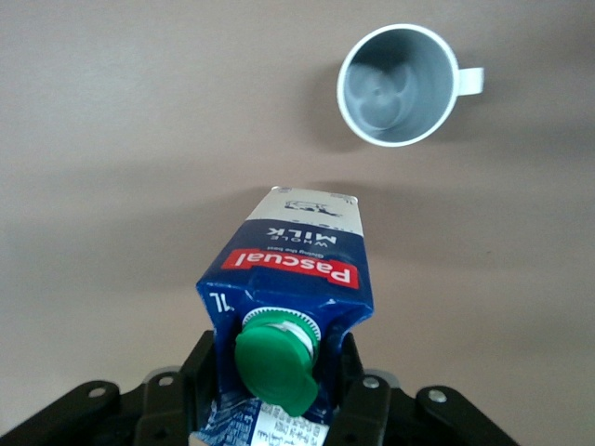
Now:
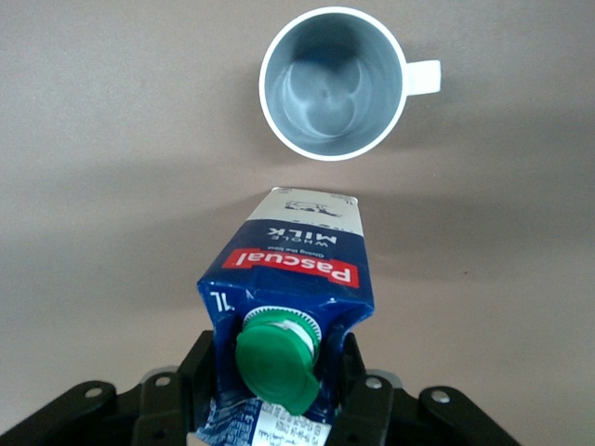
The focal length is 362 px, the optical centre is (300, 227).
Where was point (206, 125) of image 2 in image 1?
[272, 116]
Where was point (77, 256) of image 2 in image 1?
[149, 227]
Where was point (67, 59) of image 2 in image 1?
[158, 55]
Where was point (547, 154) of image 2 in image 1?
[565, 151]
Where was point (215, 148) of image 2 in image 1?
[278, 136]
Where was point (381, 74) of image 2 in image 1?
[430, 78]
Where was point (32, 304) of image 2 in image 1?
[105, 267]
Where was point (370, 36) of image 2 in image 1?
[426, 47]
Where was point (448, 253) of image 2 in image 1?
[474, 235]
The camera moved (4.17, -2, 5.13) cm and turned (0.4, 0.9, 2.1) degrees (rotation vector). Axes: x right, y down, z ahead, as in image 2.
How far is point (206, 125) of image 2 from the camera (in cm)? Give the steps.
In image 1: (272, 116)
Lens distortion: small
With the camera's turn undone = (272, 116) rotated by (-0.4, -0.9, -2.1) degrees = (262, 120)
Shift in x = 262 - 206 = 56 px
Pixels from centre = 262 - 300 = -38 px
Depth = (focal length * move right - pixels from centre * move ahead) / shift = (362 * 4.17 - (-38) * 5.13) / 56 = (1509.54 - (-194.94)) / 56 = 1704.48 / 56 = 30.4 cm
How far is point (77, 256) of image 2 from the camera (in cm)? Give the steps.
In image 1: (149, 227)
Lens distortion: small
With the camera's turn undone = (149, 227) rotated by (-0.4, -0.9, -2.1) degrees = (142, 235)
Shift in x = 142 - 77 = 65 px
Pixels from centre = 142 - 300 = -158 px
Depth = (focal length * move right - pixels from centre * move ahead) / shift = (362 * 4.17 - (-158) * 5.13) / 65 = (1509.54 - (-810.54)) / 65 = 2320.08 / 65 = 35.7 cm
